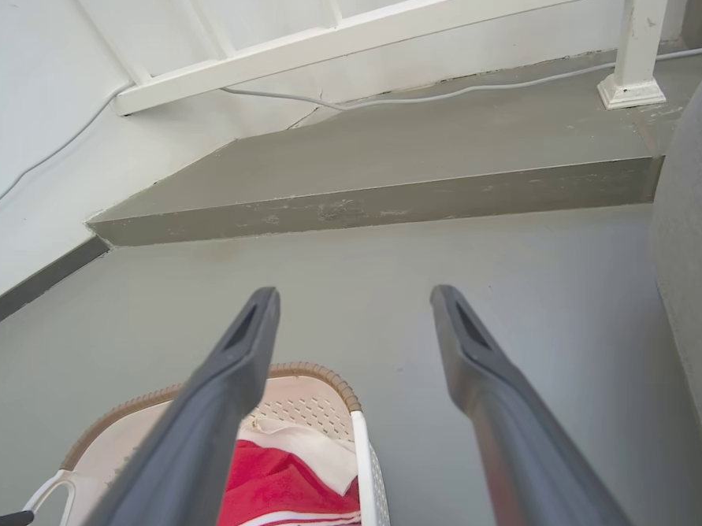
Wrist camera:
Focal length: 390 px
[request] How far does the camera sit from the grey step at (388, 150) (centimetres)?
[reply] 64.7 centimetres from the camera.
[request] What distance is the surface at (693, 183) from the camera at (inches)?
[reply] It's about 10.0 inches away.
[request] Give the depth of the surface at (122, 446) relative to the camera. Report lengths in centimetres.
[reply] 36.1 centimetres, roughly.
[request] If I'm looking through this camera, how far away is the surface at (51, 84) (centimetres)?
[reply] Its depth is about 66.1 centimetres.
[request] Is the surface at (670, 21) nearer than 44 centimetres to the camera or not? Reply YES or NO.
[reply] NO.
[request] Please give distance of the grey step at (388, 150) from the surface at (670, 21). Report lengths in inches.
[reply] Around 21.3 inches, point to point.
